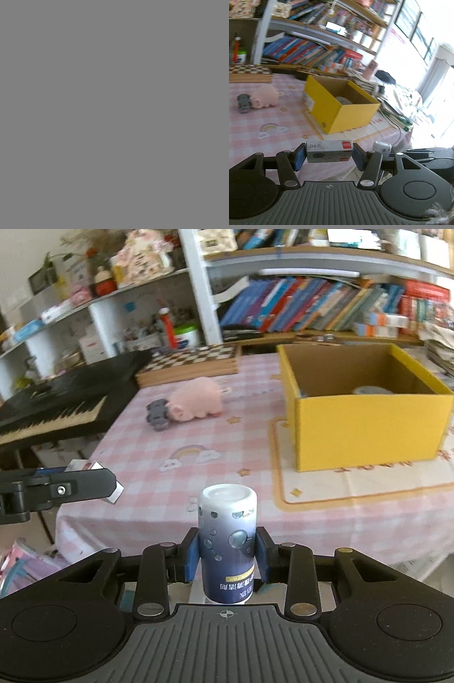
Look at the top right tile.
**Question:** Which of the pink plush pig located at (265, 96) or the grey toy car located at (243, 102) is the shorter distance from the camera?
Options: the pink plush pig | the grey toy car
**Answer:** the grey toy car

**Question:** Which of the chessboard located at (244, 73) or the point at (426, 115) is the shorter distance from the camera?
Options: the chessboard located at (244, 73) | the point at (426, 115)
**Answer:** the chessboard located at (244, 73)

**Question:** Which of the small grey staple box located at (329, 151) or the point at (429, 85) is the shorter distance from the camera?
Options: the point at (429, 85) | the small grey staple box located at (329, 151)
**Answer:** the small grey staple box located at (329, 151)

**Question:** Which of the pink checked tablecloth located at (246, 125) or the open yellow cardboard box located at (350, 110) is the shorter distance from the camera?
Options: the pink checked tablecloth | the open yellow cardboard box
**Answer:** the pink checked tablecloth

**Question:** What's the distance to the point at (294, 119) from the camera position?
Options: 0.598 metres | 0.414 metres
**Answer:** 0.414 metres

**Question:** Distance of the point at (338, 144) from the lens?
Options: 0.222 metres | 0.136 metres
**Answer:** 0.136 metres

